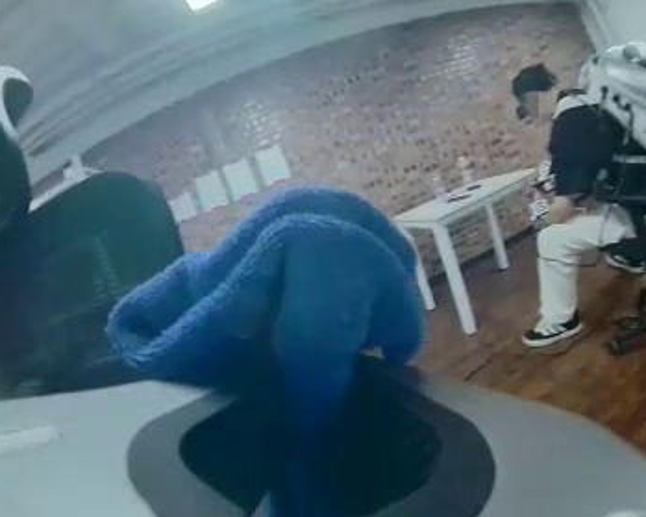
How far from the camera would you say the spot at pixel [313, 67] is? Approximately 197 cm.
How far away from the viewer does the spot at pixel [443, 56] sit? Looks like 199 cm.
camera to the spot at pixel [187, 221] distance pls Depth: 213 cm.
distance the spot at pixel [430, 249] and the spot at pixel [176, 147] Estimated: 226 cm.
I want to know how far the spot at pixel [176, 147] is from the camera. About 203 cm from the camera.
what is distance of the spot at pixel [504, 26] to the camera Somewhere near 193 cm.
